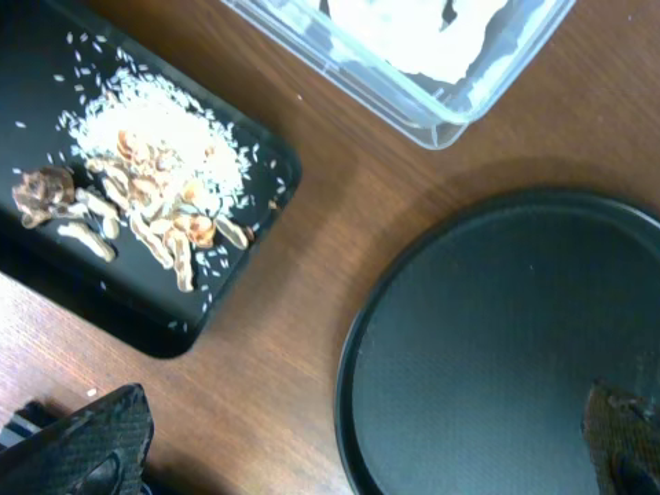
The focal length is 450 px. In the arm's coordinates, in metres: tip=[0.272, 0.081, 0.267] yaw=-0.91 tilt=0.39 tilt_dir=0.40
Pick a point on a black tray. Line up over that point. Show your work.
Black tray: pixel (552, 294)
Where the gripper would land: (335, 261)
Offset right in the picture ≈ 0.190 m
Offset up in the picture ≈ -0.030 m
Picture right, in the arm's axes = (cos(yaw), sin(yaw)) = (cos(-0.91), sin(-0.91)) = (0.614, -0.790)
Picture up, in the arm's axes = (-sin(yaw), cos(yaw)) = (0.790, 0.614)
Move = offset right × picture right + offset up × picture up = 0.190 × (0.614, -0.790) + (-0.030) × (0.790, 0.614) = (0.093, -0.169) m
Target = tip + move = (0.272, 0.081) + (0.093, -0.169) = (0.365, -0.088) m
Length of the move = √(0.093² + (-0.169)²) = 0.193 m
Lined up to begin with (within 0.02 m)? 0.193 ≥ 0.02, so no
